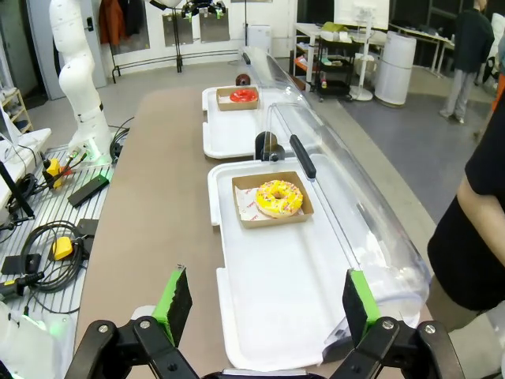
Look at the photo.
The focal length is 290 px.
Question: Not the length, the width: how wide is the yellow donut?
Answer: That'd be about 9cm.

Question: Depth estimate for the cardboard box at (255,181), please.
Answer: I'd say 62cm.

